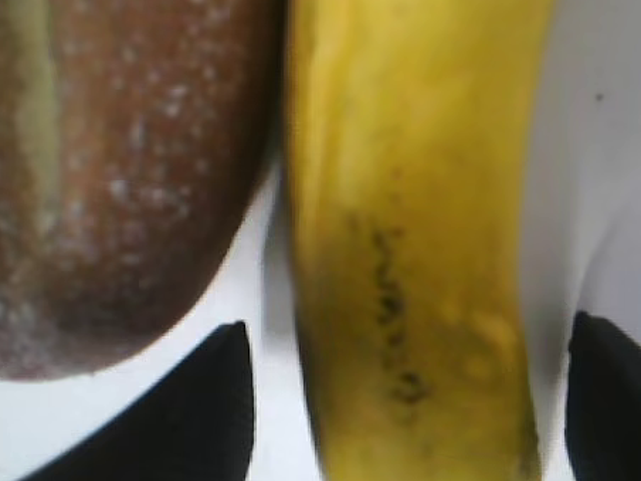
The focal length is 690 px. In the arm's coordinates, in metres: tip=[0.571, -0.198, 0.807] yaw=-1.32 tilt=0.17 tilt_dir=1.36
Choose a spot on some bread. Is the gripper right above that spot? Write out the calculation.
Bread: pixel (119, 29)
Where the gripper would land: (408, 368)
Error right in the picture ≈ -0.024 m
Error up in the picture ≈ 0.060 m
Picture right, in the arm's axes = (cos(yaw), sin(yaw)) = (cos(-1.32), sin(-1.32)) = (0.248, -0.969)
Picture up, in the arm's axes = (-sin(yaw), cos(yaw)) = (0.969, 0.248)
Move = error right · picture right + error up · picture up = -0.024 · (0.248, -0.969) + 0.060 · (0.969, 0.248) = (0.052, 0.038) m
Goal = tip + move = (0.571, -0.198) + (0.052, 0.038) = (0.623, -0.160) m
Distance to move = √(0.052² + 0.038²) = 0.064 m
Lined up (within 0.02 m)? 0.064 ≥ 0.02, so no
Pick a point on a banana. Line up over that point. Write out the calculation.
Banana: pixel (421, 6)
Where the gripper would land: (408, 368)
Error right in the picture ≈ 0.004 m
Error up in the picture ≈ 0.062 m
Picture right, in the arm's axes = (cos(yaw), sin(yaw)) = (cos(-1.32), sin(-1.32)) = (0.248, -0.969)
Picture up, in the arm's axes = (-sin(yaw), cos(yaw)) = (0.969, 0.248)
Move = error right · picture right + error up · picture up = 0.004 · (0.248, -0.969) + 0.062 · (0.969, 0.248) = (0.061, 0.011) m
Goal = tip + move = (0.571, -0.198) + (0.061, 0.011) = (0.632, -0.187) m
Distance to move = √(0.061² + 0.011²) = 0.062 m
Lined up before the move (within 0.02 m)? 0.062 ≥ 0.02, so no
